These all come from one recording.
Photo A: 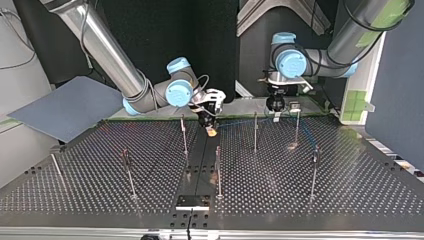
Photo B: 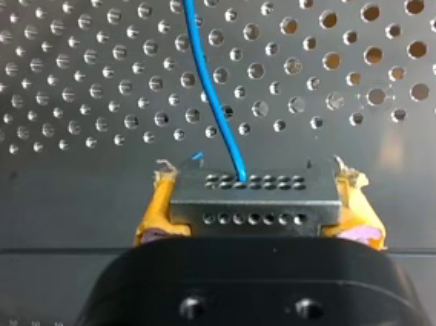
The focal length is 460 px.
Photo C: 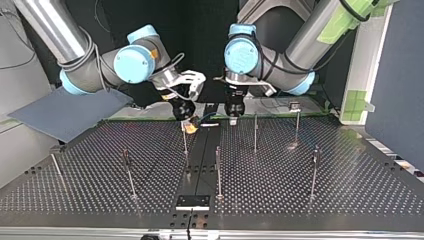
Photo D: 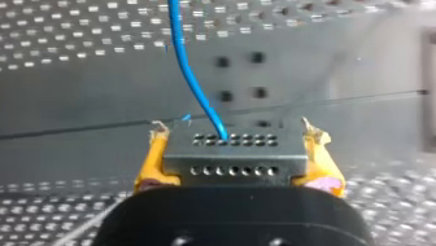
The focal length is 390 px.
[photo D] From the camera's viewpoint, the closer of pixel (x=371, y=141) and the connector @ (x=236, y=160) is the connector @ (x=236, y=160).
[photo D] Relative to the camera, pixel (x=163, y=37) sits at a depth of 35.1 cm.
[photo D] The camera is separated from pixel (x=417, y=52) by 29.5 cm.
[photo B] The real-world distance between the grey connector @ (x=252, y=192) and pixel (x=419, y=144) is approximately 13.4 cm.
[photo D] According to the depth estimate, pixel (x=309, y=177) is 11.6 cm from the camera.
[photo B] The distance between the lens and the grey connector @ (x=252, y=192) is 11.8 cm.
